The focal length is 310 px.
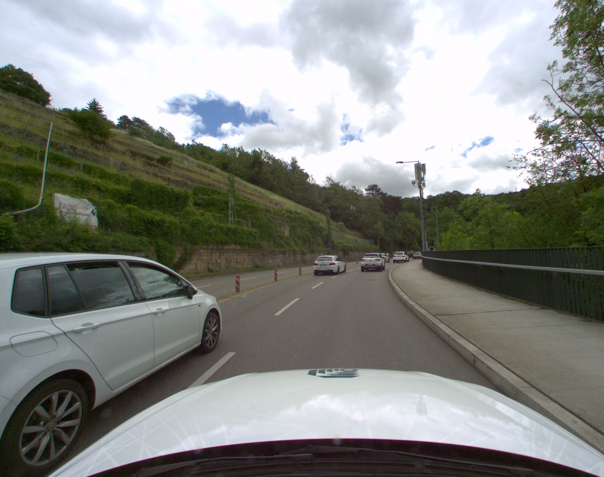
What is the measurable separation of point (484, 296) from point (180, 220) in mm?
21961

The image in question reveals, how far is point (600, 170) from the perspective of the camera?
300 inches

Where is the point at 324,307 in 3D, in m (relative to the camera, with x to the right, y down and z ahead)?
(0.68, 1.99, 8.84)

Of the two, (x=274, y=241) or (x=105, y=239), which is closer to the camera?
(x=105, y=239)

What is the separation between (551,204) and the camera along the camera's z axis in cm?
1048

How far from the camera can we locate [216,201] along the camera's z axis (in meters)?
33.0

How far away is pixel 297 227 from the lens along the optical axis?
44.7m

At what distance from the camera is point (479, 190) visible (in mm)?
14308

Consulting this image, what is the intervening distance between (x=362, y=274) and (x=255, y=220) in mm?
16951

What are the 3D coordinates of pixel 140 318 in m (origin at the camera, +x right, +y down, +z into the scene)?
(-1.66, 0.83, 3.30)

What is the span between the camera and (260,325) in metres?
6.70

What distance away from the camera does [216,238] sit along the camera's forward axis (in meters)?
25.3

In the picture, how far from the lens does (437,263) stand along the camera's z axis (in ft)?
54.0

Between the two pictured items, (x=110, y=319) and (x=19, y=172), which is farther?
(x=19, y=172)

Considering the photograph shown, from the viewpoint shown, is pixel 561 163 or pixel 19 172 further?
pixel 19 172

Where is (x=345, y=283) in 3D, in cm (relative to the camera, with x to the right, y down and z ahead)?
(223, 228, 1520)

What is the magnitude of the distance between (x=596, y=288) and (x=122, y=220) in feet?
68.5

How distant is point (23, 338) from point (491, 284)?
33.6 ft

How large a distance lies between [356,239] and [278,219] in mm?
36832

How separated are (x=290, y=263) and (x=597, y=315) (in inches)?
1350

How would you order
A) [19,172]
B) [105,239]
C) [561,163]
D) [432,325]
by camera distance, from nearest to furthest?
1. [432,325]
2. [561,163]
3. [105,239]
4. [19,172]

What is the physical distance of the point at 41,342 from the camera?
2283mm

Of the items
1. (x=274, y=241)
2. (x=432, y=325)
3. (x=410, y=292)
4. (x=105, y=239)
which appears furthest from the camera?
(x=274, y=241)
